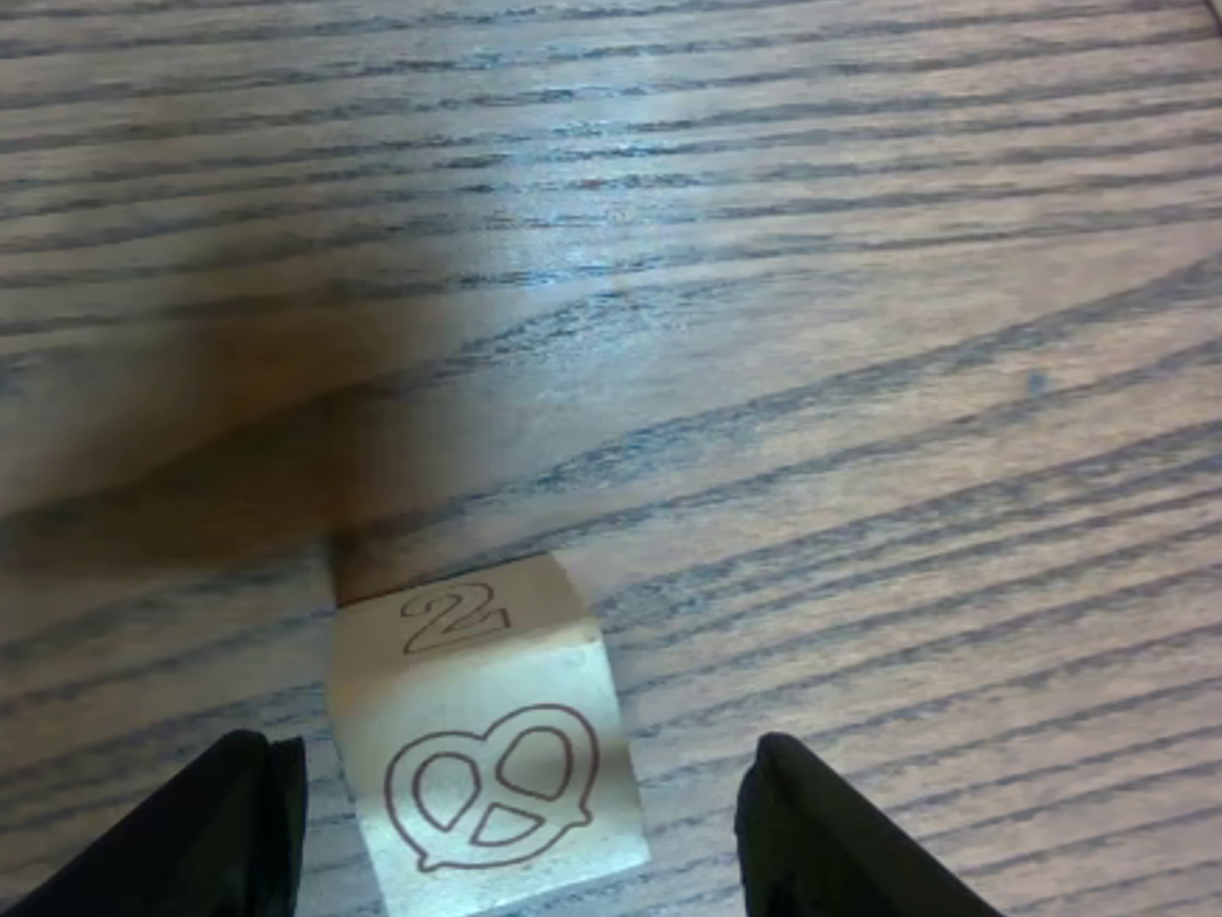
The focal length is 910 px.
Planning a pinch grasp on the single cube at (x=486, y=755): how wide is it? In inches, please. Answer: roughly 1.2 inches
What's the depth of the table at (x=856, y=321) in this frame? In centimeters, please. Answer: The depth is 12.5 centimeters.
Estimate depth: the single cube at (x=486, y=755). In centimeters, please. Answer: Approximately 9.8 centimeters.
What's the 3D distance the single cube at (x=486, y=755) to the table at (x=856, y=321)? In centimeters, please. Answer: It comes to 7.7 centimeters.
